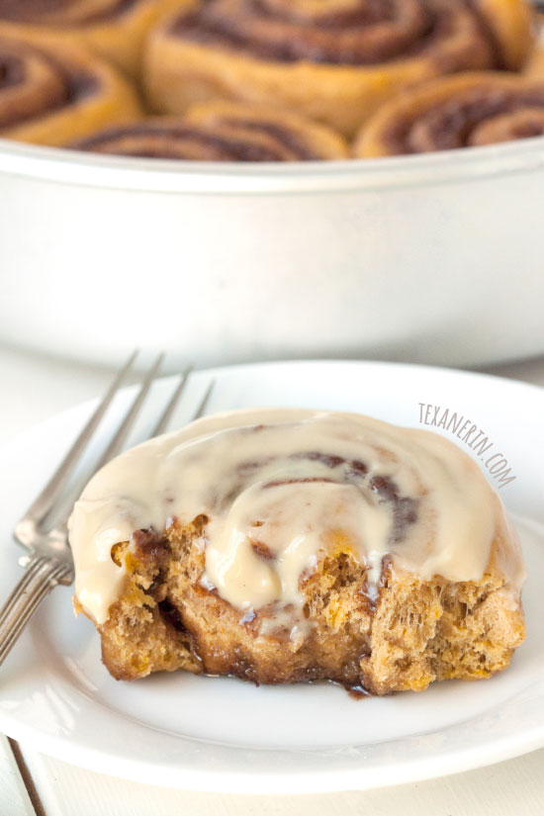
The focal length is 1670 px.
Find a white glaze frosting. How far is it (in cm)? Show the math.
Pixel: (295, 503)
Endpoints: (73, 511), (500, 503)
Span in pixels = sqrt((500 - 73)^2 + (511 - 503)^2) = 427 px
True span: about 7.5 cm
Depth = focal length * true span / span in pixels = 1670 * 7.5 / 427 = 29.3 cm
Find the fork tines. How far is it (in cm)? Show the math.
Pixel: (110, 450)
Endpoints: (15, 535), (189, 367)
Span in pixels = sqrt((189 - 15)^2 + (535 - 367)^2) = 242 px
True span: about 4.9 cm
Depth = focal length * true span / span in pixels = 1670 * 4.9 / 242 = 33.8 cm
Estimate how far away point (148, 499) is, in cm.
29.5
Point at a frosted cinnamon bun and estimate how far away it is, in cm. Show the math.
Pixel: (299, 555)
Endpoints: (69, 535), (520, 571)
Span in pixels = sqrt((520 - 69)^2 + (571 - 535)^2) = 452 px
True span: about 7.8 cm
Depth = focal length * true span / span in pixels = 1670 * 7.8 / 452 = 28.8 cm
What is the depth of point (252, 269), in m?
0.37
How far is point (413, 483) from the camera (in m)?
0.29
